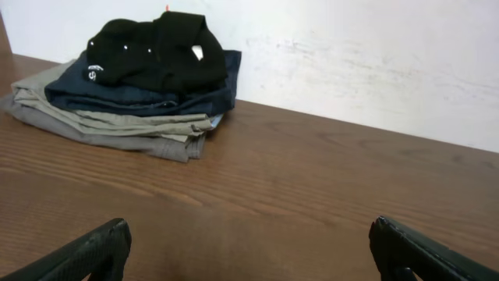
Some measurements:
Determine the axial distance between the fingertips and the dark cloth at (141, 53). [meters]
approx. 0.350 metres
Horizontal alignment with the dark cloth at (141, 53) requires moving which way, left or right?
left
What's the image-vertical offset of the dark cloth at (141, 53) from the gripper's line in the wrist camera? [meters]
up: 0.021 metres
